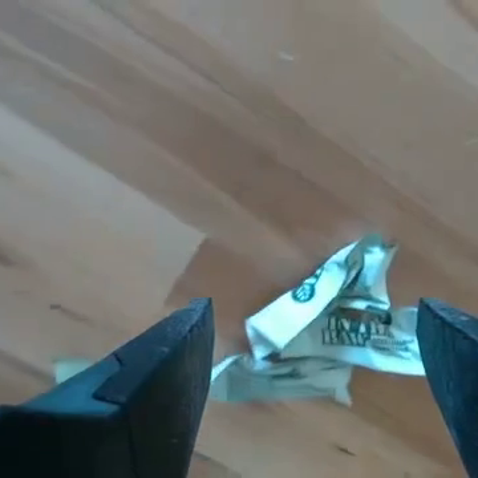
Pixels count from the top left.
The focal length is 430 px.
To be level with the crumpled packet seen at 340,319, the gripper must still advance 35 millimetres.
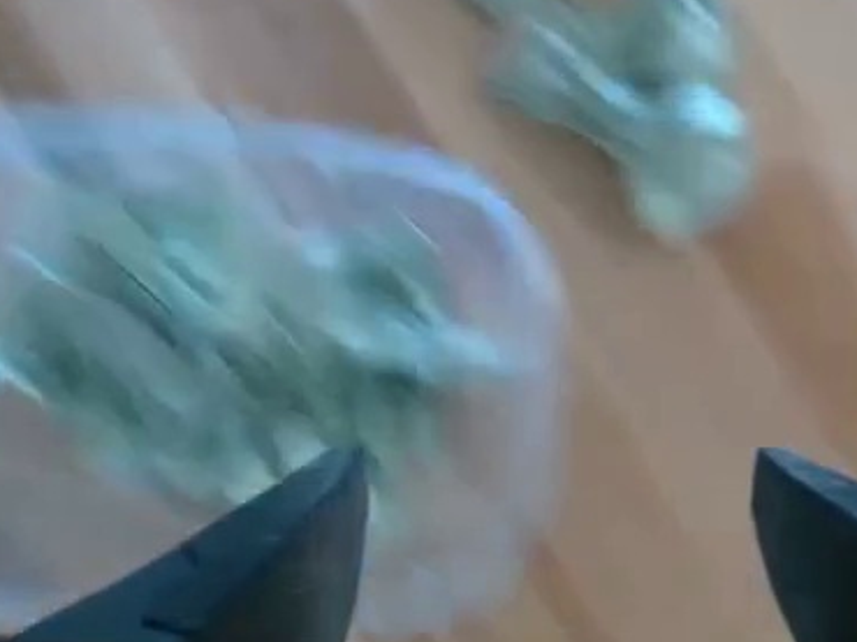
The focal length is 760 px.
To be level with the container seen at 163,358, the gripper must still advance 76 millimetres.
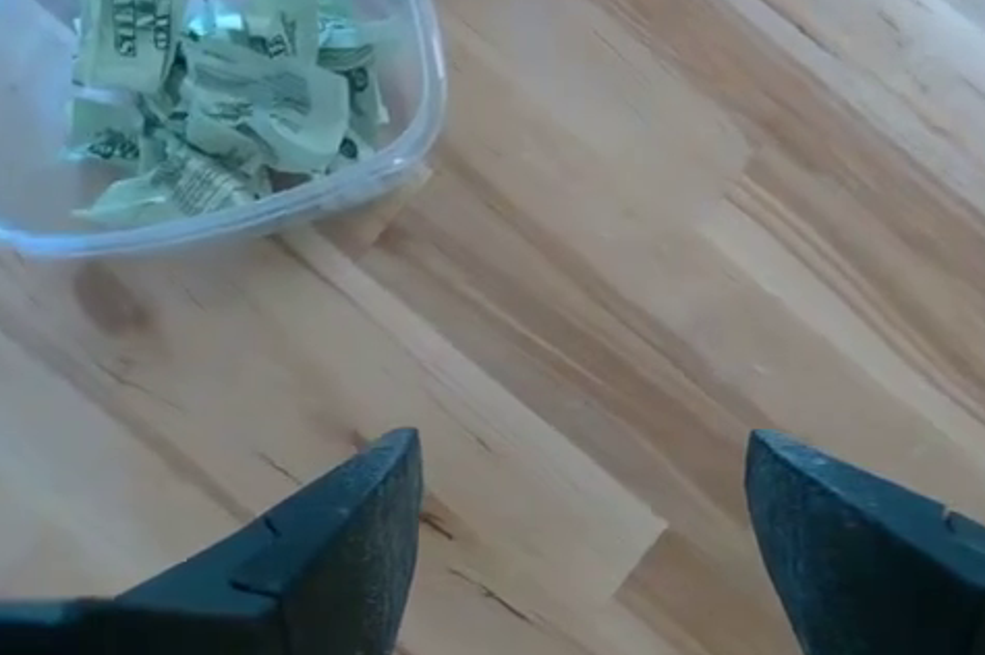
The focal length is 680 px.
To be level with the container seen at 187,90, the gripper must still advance 134 millimetres.
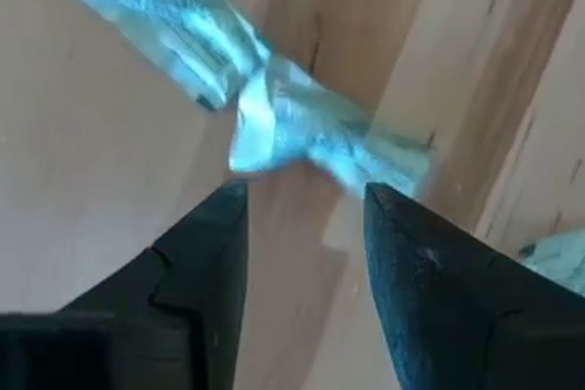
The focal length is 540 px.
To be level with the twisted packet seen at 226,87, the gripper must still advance 43 millimetres.
